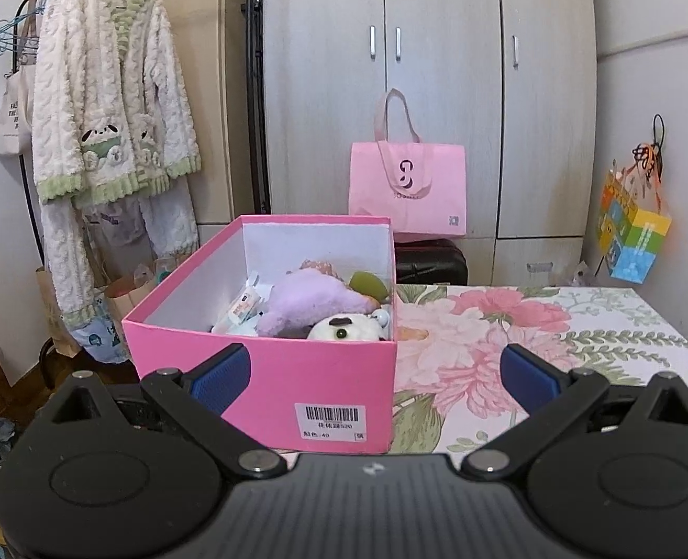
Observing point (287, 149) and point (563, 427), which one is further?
point (287, 149)

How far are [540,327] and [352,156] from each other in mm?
739

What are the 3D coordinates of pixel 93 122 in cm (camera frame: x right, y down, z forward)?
(-62.0, -36.8, 75.3)

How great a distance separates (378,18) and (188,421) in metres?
1.138

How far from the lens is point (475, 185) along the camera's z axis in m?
1.104

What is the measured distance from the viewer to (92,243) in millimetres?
1333

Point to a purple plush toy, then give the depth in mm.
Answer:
[309,300], 350 mm

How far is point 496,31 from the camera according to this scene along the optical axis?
0.905 meters

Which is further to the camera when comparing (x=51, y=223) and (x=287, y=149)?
(x=287, y=149)

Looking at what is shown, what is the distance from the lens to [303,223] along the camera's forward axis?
504 mm

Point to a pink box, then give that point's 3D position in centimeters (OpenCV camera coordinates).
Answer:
(262, 378), at (-5.6, 6.8, 25.9)

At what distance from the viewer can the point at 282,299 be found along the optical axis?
35.4 cm

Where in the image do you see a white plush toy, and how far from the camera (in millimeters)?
(345,330), 327 millimeters

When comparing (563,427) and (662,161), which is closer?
(563,427)

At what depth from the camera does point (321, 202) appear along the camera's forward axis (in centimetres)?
114.4

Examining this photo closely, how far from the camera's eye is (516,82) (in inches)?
38.11

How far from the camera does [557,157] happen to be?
105.4 cm

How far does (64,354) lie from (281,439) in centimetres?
139.1

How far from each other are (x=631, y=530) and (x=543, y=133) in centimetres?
123.7

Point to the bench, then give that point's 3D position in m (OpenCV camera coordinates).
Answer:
(550, 347), at (0.233, 0.080, 0.397)

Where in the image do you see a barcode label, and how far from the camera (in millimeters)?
(334,420), 268 millimeters

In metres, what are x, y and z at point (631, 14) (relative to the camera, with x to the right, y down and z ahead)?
(0.816, -0.756, 0.692)
